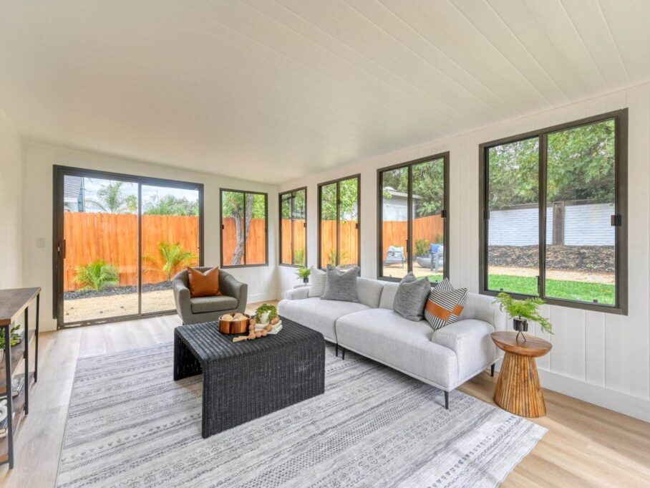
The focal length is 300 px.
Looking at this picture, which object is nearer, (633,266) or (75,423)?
(75,423)

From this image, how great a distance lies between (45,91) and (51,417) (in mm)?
2497

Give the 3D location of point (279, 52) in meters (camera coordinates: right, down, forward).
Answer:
(-0.29, -1.21, 1.89)

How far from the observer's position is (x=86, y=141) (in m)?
3.55

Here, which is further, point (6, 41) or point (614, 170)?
point (614, 170)

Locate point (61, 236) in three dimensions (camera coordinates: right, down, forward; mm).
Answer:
(-3646, -107, 3964)

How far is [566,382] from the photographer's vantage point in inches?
106

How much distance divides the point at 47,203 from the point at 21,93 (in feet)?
6.77

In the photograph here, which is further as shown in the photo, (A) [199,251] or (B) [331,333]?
(A) [199,251]

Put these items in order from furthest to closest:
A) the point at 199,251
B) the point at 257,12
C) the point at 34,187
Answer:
the point at 199,251, the point at 34,187, the point at 257,12

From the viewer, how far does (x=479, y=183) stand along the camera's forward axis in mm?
3229

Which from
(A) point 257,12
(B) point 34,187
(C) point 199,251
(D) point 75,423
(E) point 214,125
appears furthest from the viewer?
(C) point 199,251

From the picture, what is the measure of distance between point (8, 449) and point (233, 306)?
254 centimetres

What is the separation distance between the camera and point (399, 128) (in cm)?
325

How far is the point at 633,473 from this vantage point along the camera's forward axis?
1.79 metres

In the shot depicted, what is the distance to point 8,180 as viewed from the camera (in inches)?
119

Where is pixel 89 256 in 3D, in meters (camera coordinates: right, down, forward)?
(-3.41, 0.18, 4.17)

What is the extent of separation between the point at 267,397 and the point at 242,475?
22.9 inches

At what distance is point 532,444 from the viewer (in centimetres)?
199

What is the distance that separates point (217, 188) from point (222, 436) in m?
4.37

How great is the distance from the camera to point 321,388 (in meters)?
2.48

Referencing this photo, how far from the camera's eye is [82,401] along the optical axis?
2.26 meters

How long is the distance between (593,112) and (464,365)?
2.32m
